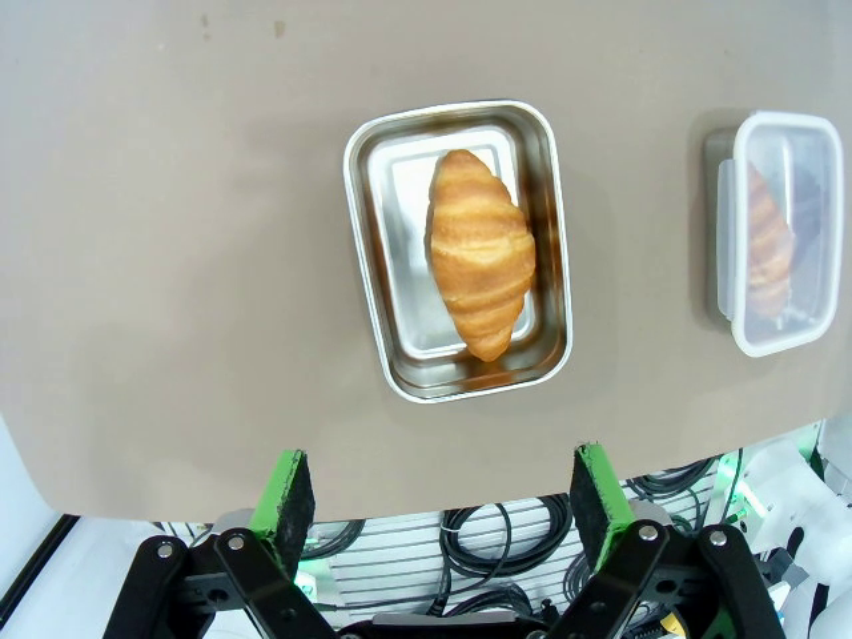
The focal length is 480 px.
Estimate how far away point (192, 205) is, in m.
0.316
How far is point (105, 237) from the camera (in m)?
0.316
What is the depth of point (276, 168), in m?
0.313
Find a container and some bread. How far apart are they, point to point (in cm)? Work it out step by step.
Container: pixel (392, 156), depth ≈ 31.6 cm
Bread: pixel (481, 242), depth ≈ 29.3 cm
Offset in the image plane ≈ 8.6 cm
Depth offset = 31.6 − 29.3 = 2.3 cm
Total distance = √(offset in the image plane² + depth offset²) = √(8.6² + 2.3²) = 8.9 cm
